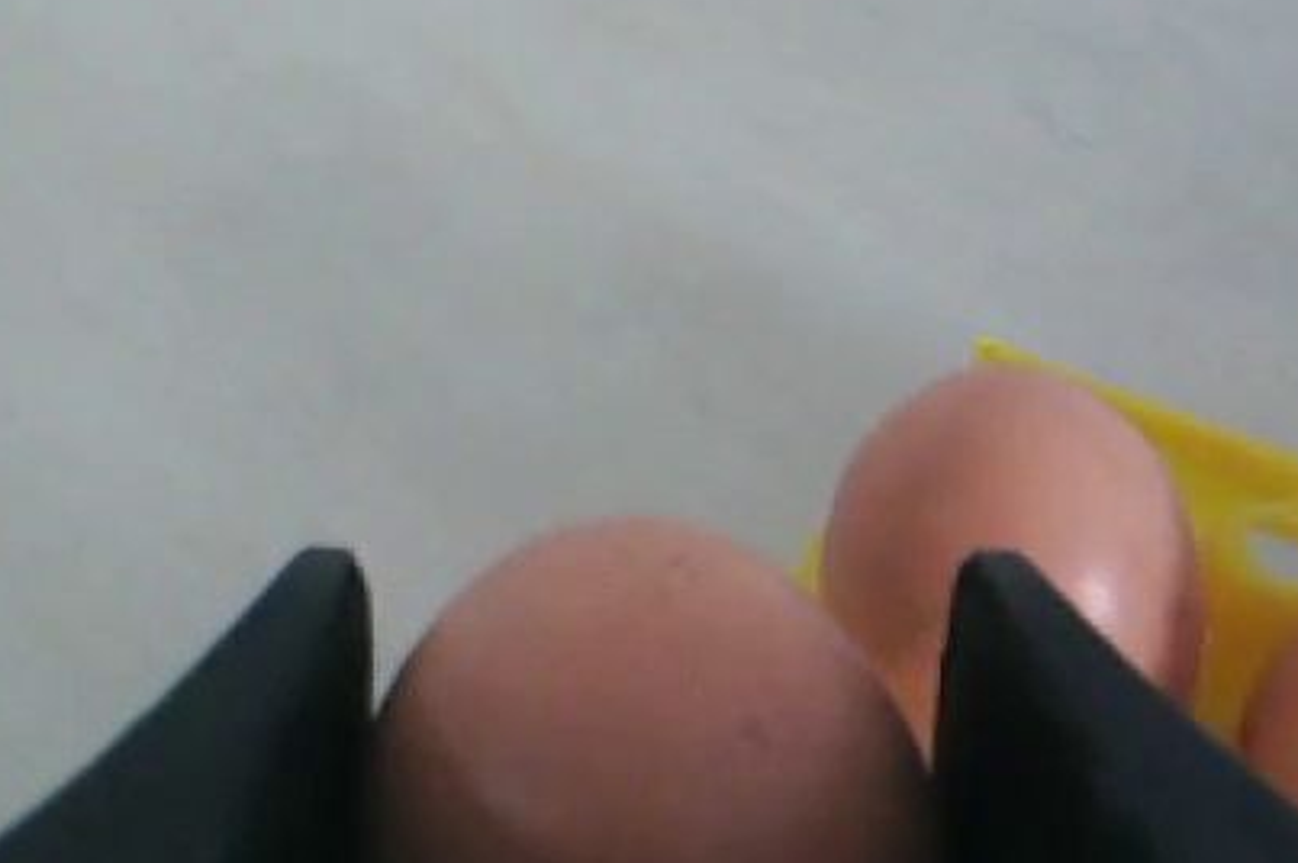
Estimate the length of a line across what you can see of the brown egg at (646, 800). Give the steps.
Real size ≈ 3.6 cm
Endpoints: (368, 800), (932, 800)
Apparent size = 932 - 368 = 564 px
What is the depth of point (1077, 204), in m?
0.311
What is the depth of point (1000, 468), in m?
0.170
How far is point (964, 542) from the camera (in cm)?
16.8
